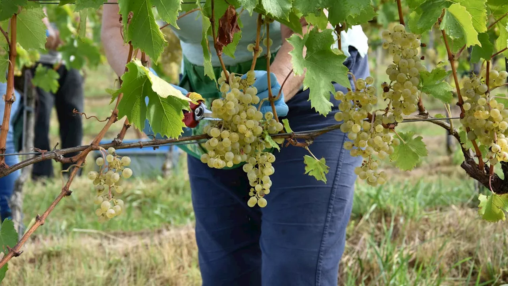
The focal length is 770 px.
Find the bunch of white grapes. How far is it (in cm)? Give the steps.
Position in the image: (242, 135)
Endpoints: (230, 74), (259, 206)
Size in the image = √((259 - 230)² + (206 - 74)²) = 135 px
Real size ≈ 22.9 cm
Distance from the camera = focal length · real size / size in the image = 770 · 22.9 / 135 = 130.6 cm
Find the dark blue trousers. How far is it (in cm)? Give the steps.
Position in the image: (287, 213)
Endpoints: (218, 284), (366, 60)
Size in the image = √((366 - 218)² + (284 - 60)²) = 268 px
Real size ≈ 56.7 cm
Distance from the camera = focal length · real size / size in the image = 770 · 56.7 / 268 = 162.9 cm
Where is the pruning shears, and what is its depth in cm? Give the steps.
Position in the image: (197, 111)
Endpoints: (197, 93), (197, 126)
Size in the image = 126 - 93 = 33 px
Real size ≈ 5.9 cm
Distance from the camera = focal length · real size / size in the image = 770 · 5.9 / 33 = 137.7 cm
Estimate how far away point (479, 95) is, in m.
1.32
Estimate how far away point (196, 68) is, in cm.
180.9
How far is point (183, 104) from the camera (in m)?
1.23
